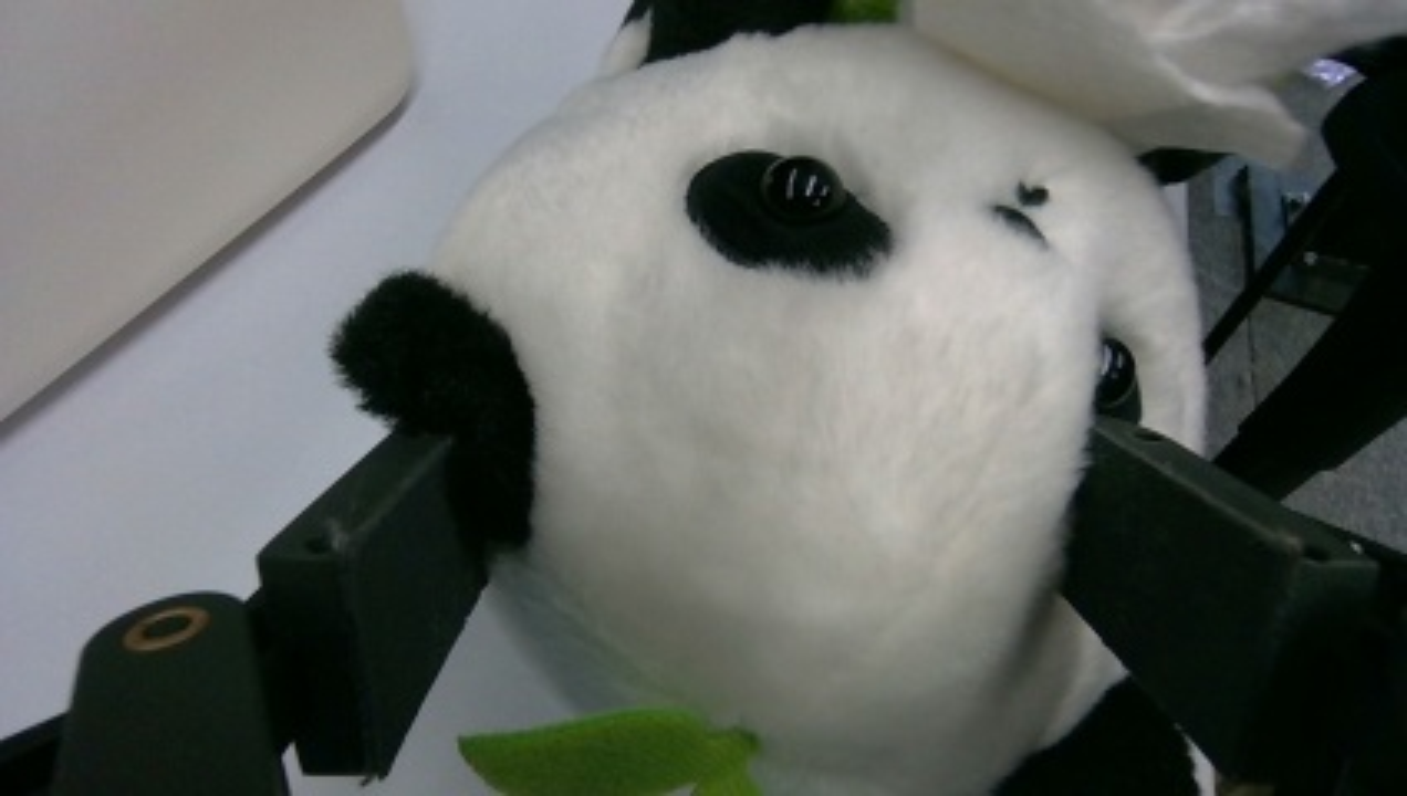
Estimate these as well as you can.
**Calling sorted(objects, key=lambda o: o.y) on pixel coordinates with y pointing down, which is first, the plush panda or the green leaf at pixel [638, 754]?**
the plush panda

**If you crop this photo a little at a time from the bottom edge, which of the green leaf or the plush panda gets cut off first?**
the green leaf

